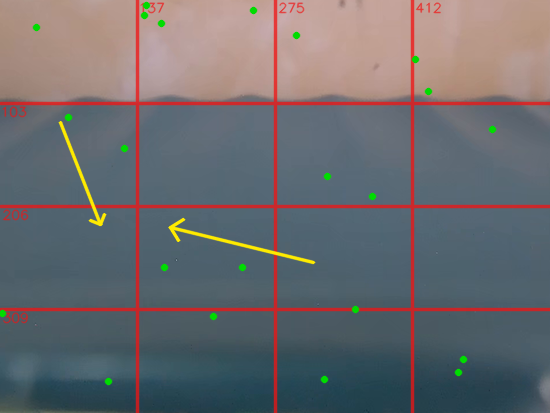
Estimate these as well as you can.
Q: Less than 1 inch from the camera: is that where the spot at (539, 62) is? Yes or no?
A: no
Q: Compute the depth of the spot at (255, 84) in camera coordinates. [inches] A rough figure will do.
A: 3 inches
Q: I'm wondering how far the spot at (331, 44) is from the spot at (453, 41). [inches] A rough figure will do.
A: 1 inch
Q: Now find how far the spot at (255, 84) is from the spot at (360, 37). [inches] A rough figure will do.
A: 1 inch
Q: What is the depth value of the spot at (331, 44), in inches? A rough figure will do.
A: 3 inches
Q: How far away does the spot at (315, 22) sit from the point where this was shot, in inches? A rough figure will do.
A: 3 inches
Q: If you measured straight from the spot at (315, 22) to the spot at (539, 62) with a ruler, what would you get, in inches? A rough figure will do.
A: 2 inches
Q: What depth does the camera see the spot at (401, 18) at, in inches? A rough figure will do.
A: 3 inches
